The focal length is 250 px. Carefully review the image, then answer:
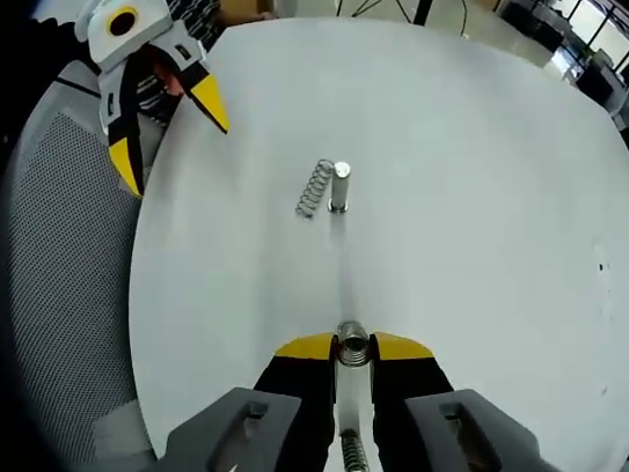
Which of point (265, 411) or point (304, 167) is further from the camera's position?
point (304, 167)

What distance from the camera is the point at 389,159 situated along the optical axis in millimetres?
214

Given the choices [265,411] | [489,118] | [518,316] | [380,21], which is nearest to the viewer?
[265,411]

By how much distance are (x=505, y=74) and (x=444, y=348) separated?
462 millimetres

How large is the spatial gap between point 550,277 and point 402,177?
200 millimetres

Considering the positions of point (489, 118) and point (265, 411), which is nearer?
point (265, 411)

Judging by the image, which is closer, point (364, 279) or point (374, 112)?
point (364, 279)

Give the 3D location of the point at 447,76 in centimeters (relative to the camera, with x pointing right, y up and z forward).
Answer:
(18.1, 22.7, 25.5)

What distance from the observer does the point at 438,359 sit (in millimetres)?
158

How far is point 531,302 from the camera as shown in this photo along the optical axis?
0.16 metres

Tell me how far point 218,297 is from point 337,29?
1.379 ft

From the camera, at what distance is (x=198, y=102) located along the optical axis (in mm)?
151

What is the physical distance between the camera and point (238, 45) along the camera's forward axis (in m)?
0.30

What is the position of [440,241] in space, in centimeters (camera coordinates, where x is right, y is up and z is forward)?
(10.6, -0.5, 18.7)

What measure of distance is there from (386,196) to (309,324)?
0.404 feet

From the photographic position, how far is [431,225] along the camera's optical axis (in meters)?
0.19

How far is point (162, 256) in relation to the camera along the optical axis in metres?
0.20

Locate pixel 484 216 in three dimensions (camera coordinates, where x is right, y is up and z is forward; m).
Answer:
(0.160, 0.017, 0.192)

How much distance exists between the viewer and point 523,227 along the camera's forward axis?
185 millimetres

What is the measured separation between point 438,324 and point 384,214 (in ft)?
0.33

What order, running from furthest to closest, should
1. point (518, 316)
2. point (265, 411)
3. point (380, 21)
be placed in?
point (380, 21) > point (518, 316) > point (265, 411)

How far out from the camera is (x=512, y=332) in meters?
0.16

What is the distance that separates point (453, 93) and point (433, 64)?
0.07 m
